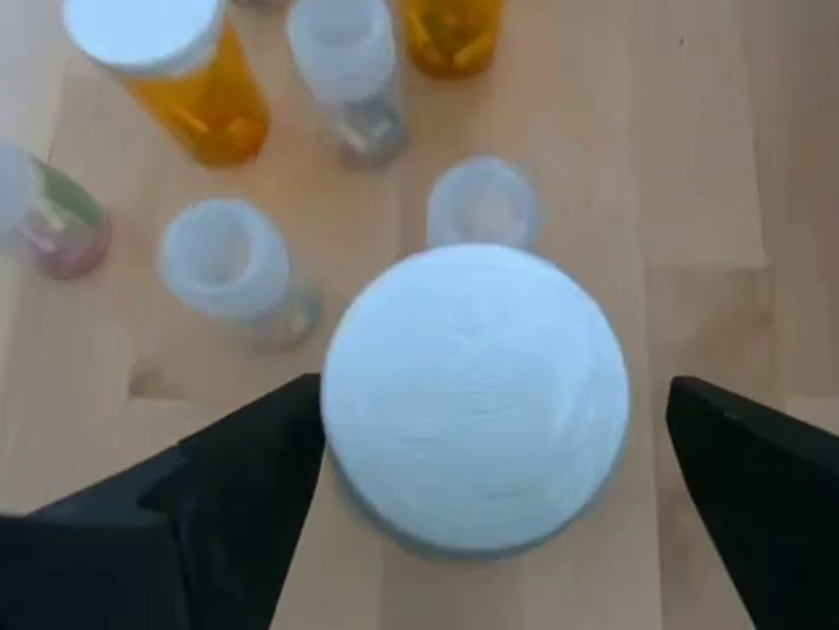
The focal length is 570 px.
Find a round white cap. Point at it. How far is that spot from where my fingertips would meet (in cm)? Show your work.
Where the fingertips would meet: pixel (497, 414), depth ≈ 10.9 cm
Round white cap: pixel (476, 387), depth ≈ 8.6 cm
Forward = object depth - fingertip depth = 8.6 - 10.9 = -2.3 cm
Right of the fingertips ≈ -0.5 cm
Down from the fingertips ≈ -0.8 cm
Distance = √(forward² + right² + down²) = √((-2.3)² + (-0.5)² + (-0.8)²) = 2.5 cm
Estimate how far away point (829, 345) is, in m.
0.20
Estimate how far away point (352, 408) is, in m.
0.09
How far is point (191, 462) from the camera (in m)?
0.07
